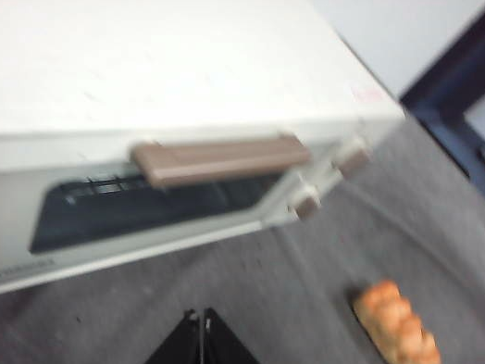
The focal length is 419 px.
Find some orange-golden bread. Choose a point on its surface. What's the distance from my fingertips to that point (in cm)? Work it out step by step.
Where the fingertips would meet: pixel (205, 322), depth ~ 12.3 cm
Orange-golden bread: pixel (397, 327), depth ~ 46.4 cm
Forward = object depth - fingertip depth = 46.4 - 12.3 = 34.1 cm
Right of the fingertips ~ 21.3 cm
Down from the fingertips ~ 8.7 cm
Straight-line distance = sqrt(forward**2 + right**2 + down**2) = sqrt(34.1**2 + 21.3**2 + 8.7**2) = 41.1 cm
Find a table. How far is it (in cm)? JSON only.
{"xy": [130, 304], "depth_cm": 38.7}
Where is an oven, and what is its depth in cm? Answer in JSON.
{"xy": [130, 109], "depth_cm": 22.8}
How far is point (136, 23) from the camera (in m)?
0.278
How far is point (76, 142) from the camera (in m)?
0.214
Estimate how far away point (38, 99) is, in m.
0.203
